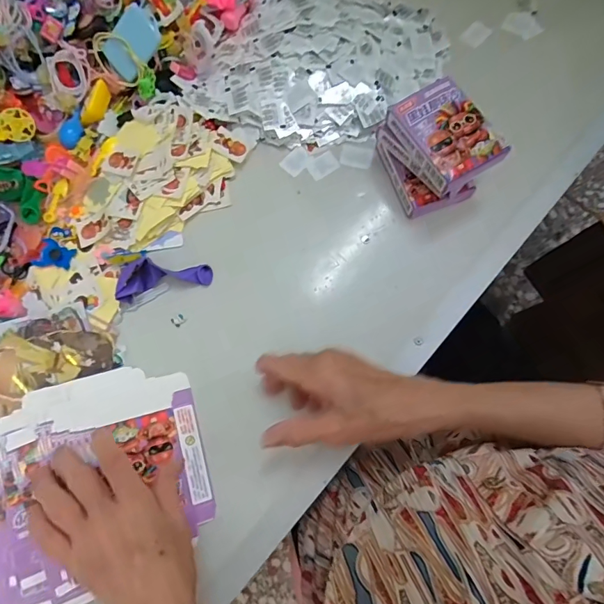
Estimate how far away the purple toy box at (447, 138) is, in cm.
36.3
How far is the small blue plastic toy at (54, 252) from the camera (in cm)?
41.3
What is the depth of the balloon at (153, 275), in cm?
39.9
